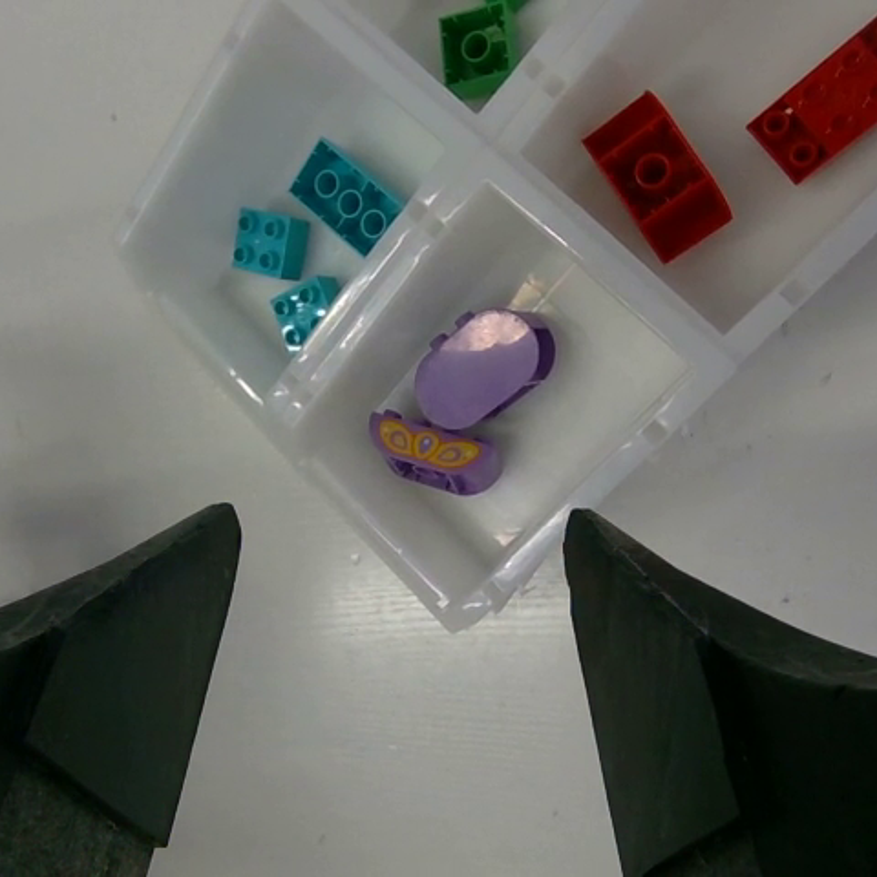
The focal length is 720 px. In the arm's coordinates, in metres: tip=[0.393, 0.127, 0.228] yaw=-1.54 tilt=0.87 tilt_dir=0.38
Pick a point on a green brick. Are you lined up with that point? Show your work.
Green brick: pixel (475, 46)
Spot straight below the gripper: (583, 443)
Offset right in the image ~ -0.045 m
Offset up in the image ~ 0.180 m
Image right, in the arm's axes = (cos(yaw), sin(yaw)) = (cos(-1.54), sin(-1.54)) = (0.031, -1.000)
Image up, in the arm's axes = (-sin(yaw), cos(yaw)) = (1.000, 0.031)
Move = offset right * image right + offset up * image up = -0.045 * (0.031, -1.000) + 0.180 * (1.000, 0.031) = (0.179, 0.051) m
New position = tip + move = (0.393, 0.127) + (0.179, 0.051) = (0.572, 0.178) m
Distance to move = sqrt(0.179**2 + 0.051**2) = 0.186 m
Lined up (within 0.02 m)? 0.186 >= 0.02, so no
